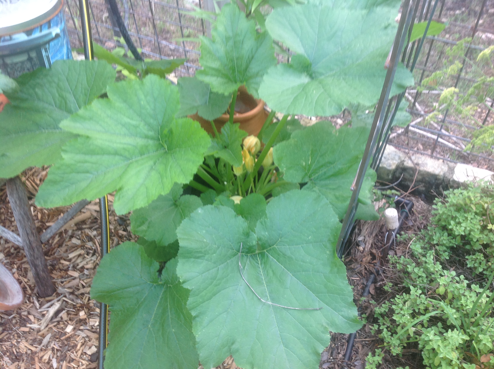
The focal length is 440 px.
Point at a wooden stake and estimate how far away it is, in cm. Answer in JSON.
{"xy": [29, 236], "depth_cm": 105.7}
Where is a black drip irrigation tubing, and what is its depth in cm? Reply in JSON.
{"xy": [384, 254], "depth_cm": 125.9}
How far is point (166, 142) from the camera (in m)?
0.879
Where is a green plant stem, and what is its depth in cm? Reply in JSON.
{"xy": [266, 148], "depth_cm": 109.6}
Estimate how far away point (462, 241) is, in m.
1.166
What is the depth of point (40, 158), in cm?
92.2
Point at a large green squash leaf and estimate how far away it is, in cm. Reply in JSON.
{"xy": [126, 148], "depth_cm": 85.2}
